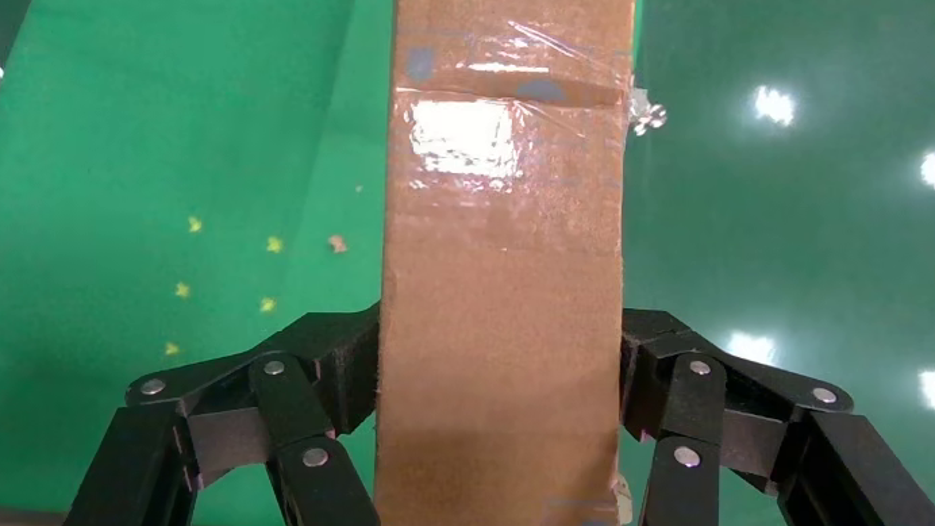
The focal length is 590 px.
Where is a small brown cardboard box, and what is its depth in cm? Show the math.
Pixel: (501, 290)
Edge pixels: (385, 237), (619, 246)
Span in pixels = sqrt((619 - 385)^2 + (246 - 237)^2) = 234 px
Physical span: about 4.9 cm
Distance = focal length * physical span / span in pixels = 590 * 4.9 / 234 = 12.4 cm
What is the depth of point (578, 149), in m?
0.123
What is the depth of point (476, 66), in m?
0.121
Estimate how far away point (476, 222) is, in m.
0.122
